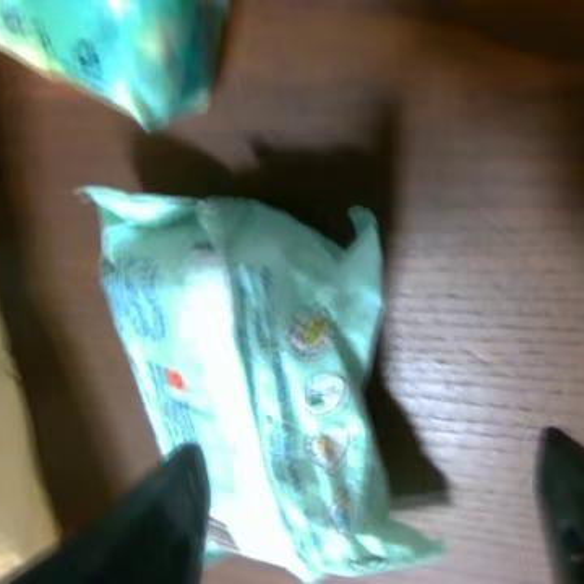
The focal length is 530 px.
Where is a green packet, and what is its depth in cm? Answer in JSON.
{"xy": [245, 300], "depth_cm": 10.4}
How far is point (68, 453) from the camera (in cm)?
18.8
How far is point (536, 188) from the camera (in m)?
0.118
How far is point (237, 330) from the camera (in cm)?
10.4
